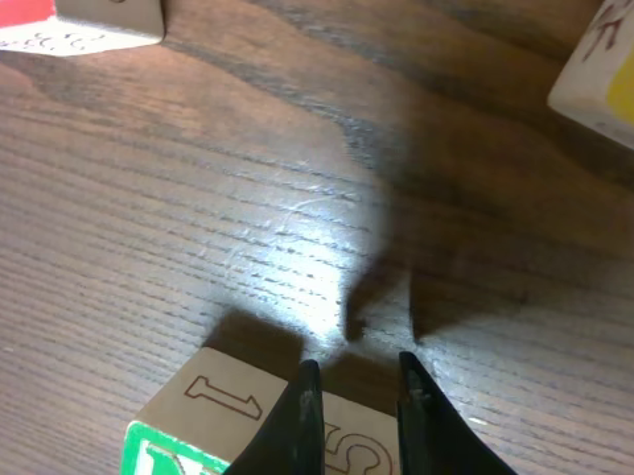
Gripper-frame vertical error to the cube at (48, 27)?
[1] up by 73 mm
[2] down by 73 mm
1
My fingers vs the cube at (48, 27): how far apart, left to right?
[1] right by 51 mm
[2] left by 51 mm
2
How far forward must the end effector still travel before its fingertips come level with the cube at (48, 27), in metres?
0.008 m
